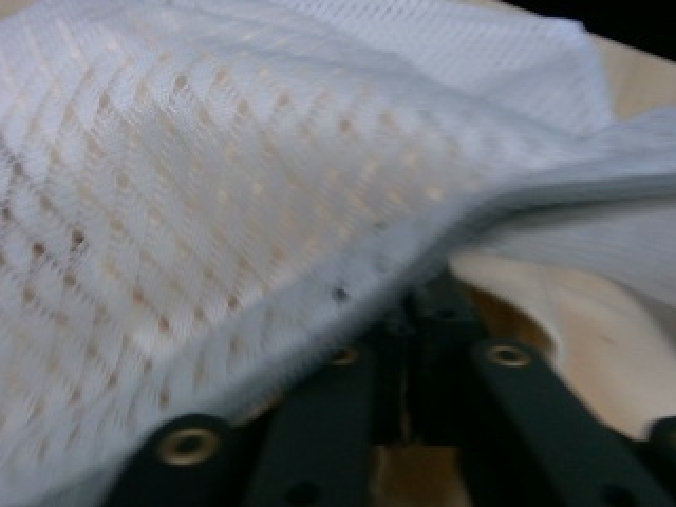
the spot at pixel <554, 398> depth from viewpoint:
6.1 cm.
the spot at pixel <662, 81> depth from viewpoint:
23.8 cm.
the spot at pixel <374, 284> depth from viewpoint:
8.5 cm.
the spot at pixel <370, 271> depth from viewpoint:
8.7 cm.
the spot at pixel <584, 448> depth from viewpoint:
5.2 cm.
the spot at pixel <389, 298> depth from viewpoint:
8.5 cm.
